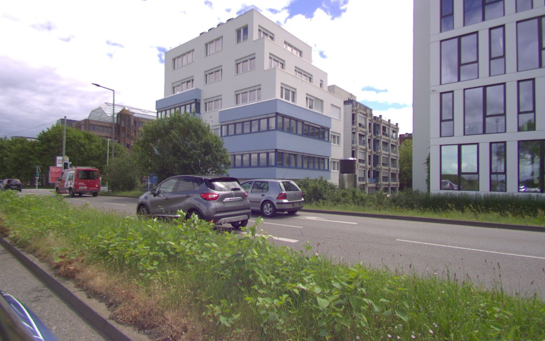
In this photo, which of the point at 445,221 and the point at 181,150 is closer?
the point at 445,221

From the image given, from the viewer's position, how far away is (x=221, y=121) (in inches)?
1398

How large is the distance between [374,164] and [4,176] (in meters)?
87.5

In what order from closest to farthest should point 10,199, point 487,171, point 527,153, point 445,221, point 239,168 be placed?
point 445,221 < point 10,199 < point 527,153 < point 487,171 < point 239,168

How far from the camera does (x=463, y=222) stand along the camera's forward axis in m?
9.27

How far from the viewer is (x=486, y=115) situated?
18.9 metres

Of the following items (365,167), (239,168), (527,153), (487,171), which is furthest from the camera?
(365,167)

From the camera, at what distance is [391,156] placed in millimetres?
72910

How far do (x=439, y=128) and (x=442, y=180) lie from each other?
135 inches

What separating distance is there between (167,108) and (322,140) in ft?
76.2

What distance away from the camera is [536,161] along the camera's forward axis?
17372 mm

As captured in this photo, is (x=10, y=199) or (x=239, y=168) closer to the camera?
(x=10, y=199)

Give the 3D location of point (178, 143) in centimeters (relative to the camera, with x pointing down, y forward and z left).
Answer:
(-170, 1953, 626)

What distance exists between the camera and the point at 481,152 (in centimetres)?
1891

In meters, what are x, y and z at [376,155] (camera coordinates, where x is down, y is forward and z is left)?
(-3.33, 67.73, -23.43)

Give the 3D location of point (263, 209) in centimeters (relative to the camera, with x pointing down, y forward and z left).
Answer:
(93, 731, 24)

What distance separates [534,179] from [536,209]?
2.02 meters

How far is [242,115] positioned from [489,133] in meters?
22.5

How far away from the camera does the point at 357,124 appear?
5813 cm

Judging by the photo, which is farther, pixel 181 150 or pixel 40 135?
pixel 40 135

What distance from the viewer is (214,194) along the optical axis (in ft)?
23.3

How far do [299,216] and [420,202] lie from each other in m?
12.4

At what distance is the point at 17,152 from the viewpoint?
67.3m
